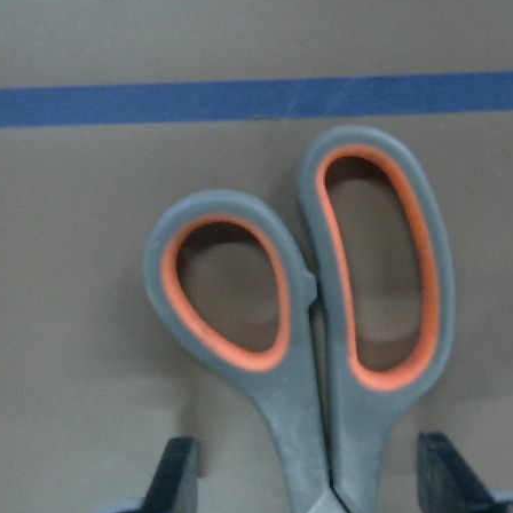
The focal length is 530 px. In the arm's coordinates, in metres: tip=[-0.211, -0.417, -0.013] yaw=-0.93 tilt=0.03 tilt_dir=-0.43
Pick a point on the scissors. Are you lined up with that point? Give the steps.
Scissors: pixel (333, 484)
Spot straight below the gripper: (305, 461)
Gap right in the image ~ 0.006 m
Gap up in the image ~ -0.001 m
Image right, in the arm's axes = (cos(yaw), sin(yaw)) = (cos(-0.93), sin(-0.93)) = (0.598, -0.802)
Image up, in the arm's axes = (-sin(yaw), cos(yaw)) = (0.802, 0.598)
Move = gap right * image right + gap up * image up = 0.006 * (0.598, -0.802) + (-0.001) * (0.802, 0.598) = (0.003, -0.005) m
New position = tip + move = (-0.211, -0.417) + (0.003, -0.005) = (-0.208, -0.422) m
Distance to move = sqrt(0.003**2 + (-0.005)**2) = 0.006 m
Lined up (within 0.02 m)? 0.006 < 0.02, so yes
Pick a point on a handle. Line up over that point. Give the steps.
Handle: pixel (369, 399)
Spot straight below the gripper: (305, 461)
Gap right in the image ~ 0.015 m
Gap up in the image ~ 0.025 m
Image right, in the arm's axes = (cos(yaw), sin(yaw)) = (cos(-0.93), sin(-0.93)) = (0.598, -0.802)
Image up, in the arm's axes = (-sin(yaw), cos(yaw)) = (0.802, 0.598)
Move = gap right * image right + gap up * image up = 0.015 * (0.598, -0.802) + 0.025 * (0.802, 0.598) = (0.029, 0.003) m
New position = tip + move = (-0.211, -0.417) + (0.029, 0.003) = (-0.182, -0.414) m
Distance to move = sqrt(0.029**2 + 0.003**2) = 0.029 m
Already lined up (within 0.02 m)? 0.029 >= 0.02, so no
